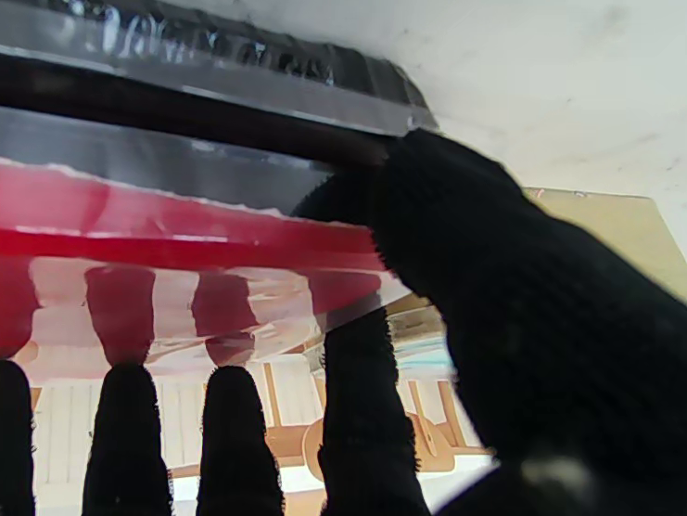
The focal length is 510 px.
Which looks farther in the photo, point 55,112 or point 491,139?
point 491,139

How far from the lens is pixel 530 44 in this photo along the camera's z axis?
0.138 m

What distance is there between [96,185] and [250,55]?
0.149 ft

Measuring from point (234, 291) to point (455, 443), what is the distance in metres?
0.461

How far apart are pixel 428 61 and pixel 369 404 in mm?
88

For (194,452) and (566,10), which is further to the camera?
(194,452)

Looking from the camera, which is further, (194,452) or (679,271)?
(194,452)

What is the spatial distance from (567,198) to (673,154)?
0.123ft

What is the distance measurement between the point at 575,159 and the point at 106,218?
17.9 cm

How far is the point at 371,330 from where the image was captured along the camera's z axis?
0.143m

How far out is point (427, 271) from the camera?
7.7 cm

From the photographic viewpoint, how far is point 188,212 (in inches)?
3.46

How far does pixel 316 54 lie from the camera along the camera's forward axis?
116 millimetres

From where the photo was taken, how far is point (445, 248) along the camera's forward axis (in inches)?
2.96

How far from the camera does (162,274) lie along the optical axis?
90 mm

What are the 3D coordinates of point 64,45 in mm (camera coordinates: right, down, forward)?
(-47, -36, 79)

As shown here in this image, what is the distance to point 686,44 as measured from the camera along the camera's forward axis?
0.151m

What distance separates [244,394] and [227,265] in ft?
0.224

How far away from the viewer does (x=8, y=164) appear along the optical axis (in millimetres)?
71

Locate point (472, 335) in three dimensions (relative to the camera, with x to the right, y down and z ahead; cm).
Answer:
(1.6, 1.0, 6.9)

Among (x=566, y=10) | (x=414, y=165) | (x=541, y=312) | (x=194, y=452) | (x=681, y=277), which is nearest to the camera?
(x=541, y=312)

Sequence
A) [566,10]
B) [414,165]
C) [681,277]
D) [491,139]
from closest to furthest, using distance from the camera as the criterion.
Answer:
[414,165], [566,10], [491,139], [681,277]

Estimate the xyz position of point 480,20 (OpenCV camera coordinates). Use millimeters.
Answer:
(31, -55, 126)
